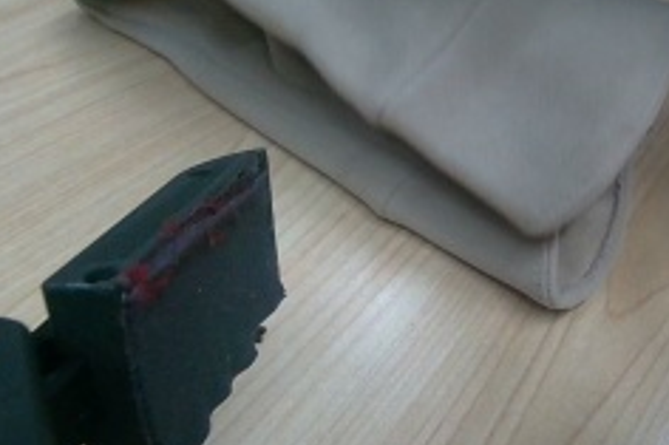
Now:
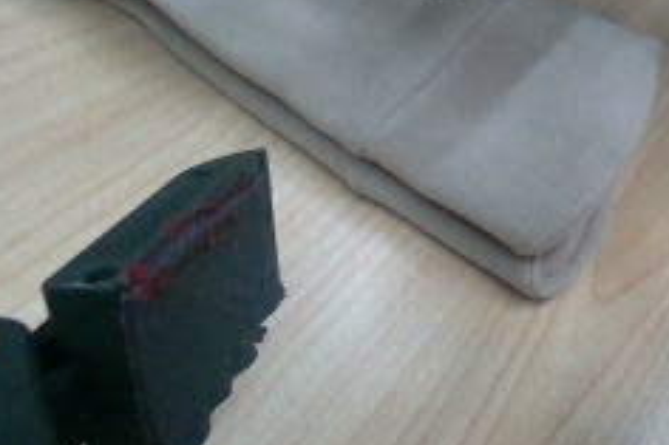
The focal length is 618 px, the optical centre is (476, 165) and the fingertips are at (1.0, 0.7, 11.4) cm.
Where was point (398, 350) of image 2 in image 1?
[420, 365]
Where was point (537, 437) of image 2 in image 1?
out of view
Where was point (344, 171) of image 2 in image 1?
[369, 196]
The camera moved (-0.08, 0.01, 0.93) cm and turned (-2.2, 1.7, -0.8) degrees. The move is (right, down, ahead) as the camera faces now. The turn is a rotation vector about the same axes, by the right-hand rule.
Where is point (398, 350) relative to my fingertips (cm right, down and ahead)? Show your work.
Match in image 1: (420, 365)
Lens distortion: small
With the camera's turn undone = (420, 365) rotated by (2.2, -1.7, 0.8) degrees = (400, 339)
Shift in y = 339 − 350 = -11 px
Pixels from centre = 339 − 165 = 174 px
Depth = (focal length × move down − pixels from centre × move ahead) ÷ shift = (618 × 0.01 − 174 × 0.93) ÷ (-11) = (6.18 − 161.82) ÷ (-11) = -155.64 ÷ (-11) = 14.1 cm
Right of the camera = (x − centre x) × depth ÷ focal length = (398 − 476) × 14.1 ÷ 618 = -1.8 cm
Down from the camera = (y − centre y) × depth ÷ focal length = (350 − 165) × 14.1 ÷ 618 = 4.2 cm
From the fingertips = (right, down, depth) − fingertips = (-1.8, 4.2, 14.1) − (1.0, 0.7, 11.4) = (-2.8, 3.5, 2.7) cm
Would the fingertips close on that exact spot? no
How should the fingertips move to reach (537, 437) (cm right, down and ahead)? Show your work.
Match in image 1: out of view, so can't triangulate
Depth by eye ≈ 13.0 cm
Right of the camera = (x − centre x) × depth ÷ focal length = (537 − 476) × 13.0 ÷ 618 = 1.3 cm
Down from the camera = (y − centre y) × depth ÷ focal length = (437 − 165) × 13.0 ÷ 618 = 5.7 cm
From the fingertips = (right, down, depth) − fingertips = (1.3, 5.7, 13.0) − (1.0, 0.7, 11.4) = (0.3, 5.0, 1.6) cm
Would the fingertips close on that exact spot? no
